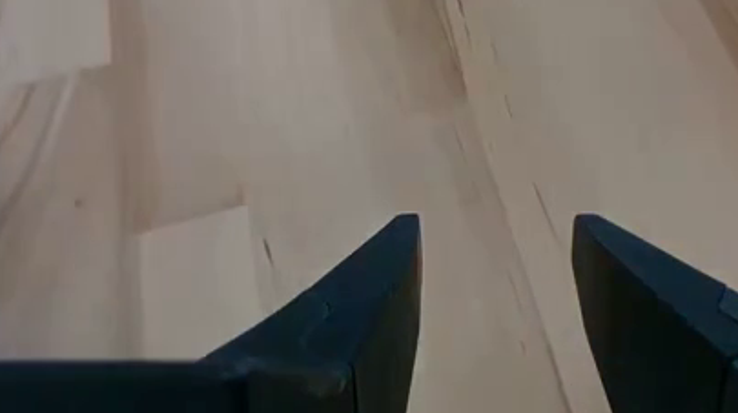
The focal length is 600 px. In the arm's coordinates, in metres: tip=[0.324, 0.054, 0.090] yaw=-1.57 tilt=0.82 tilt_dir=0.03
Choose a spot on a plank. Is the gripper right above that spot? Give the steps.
Plank: at (55, 11)
Where the gripper would land: (491, 326)
Offset right in the picture ≈ -0.187 m
Offset up in the picture ≈ 0.132 m
Picture right, in the arm's axes = (cos(yaw), sin(yaw)) = (cos(-1.57), sin(-1.57)) = (0.001, -1.000)
Picture up, in the arm's axes = (-sin(yaw), cos(yaw)) = (1.000, 0.001)
Move = offset right × picture right + offset up × picture up = -0.187 × (0.001, -1.000) + 0.132 × (1.000, 0.001) = (0.132, 0.187) m
Goal = tip + move = (0.324, 0.054) + (0.132, 0.187) = (0.456, 0.241) m
Length of the move = √(0.132² + 0.187²) = 0.229 m
Lined up (within 0.02 m)? 0.229 ≥ 0.02, so no
